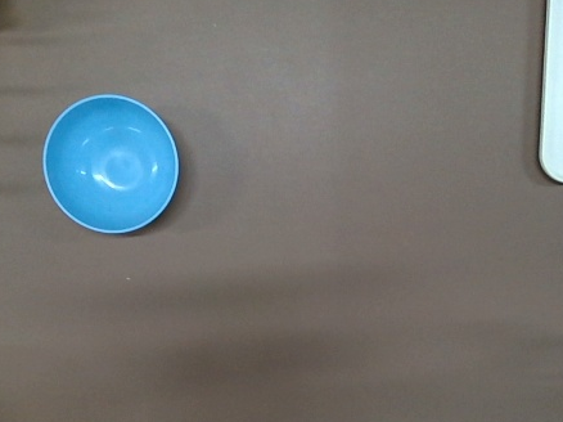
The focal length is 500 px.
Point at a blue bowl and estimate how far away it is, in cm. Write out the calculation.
Pixel: (111, 153)
Endpoints: (111, 95), (111, 232)
Size in pixels = 232 - 95 = 137 px
True size ≈ 13.5 cm
Distance = focal length × true size / size in pixels = 500 × 13.5 / 137 = 49.3 cm
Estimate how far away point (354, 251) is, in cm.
55.8
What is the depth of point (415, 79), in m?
0.524
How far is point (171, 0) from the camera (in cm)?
51.1
